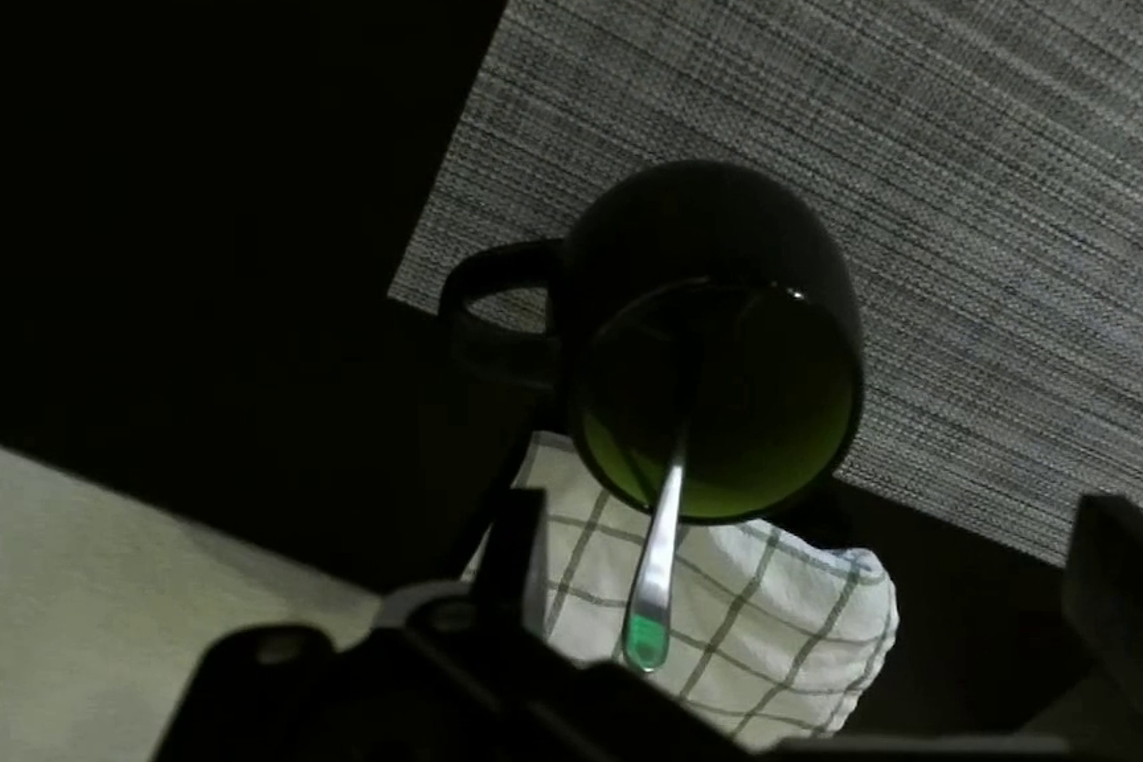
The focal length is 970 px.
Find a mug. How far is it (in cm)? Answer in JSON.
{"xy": [701, 340], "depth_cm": 28.4}
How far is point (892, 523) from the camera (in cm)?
45.2
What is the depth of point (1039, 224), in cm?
37.2
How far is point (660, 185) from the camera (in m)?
0.314
